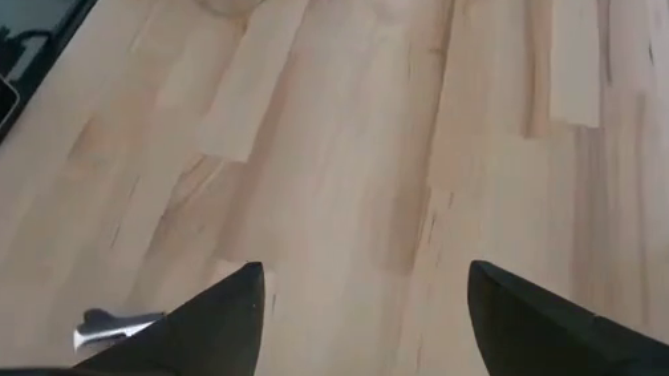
The spot at pixel (288, 360) lies at roughly 26.9 cm from the camera.
Seen from the camera, the spot at pixel (437, 222) lies at a depth of 31.8 cm.
The spot at pixel (32, 222) appears at a camera distance of 30.7 cm.
Seen from the camera, the spot at pixel (290, 348) lies at a depth of 27.2 cm.
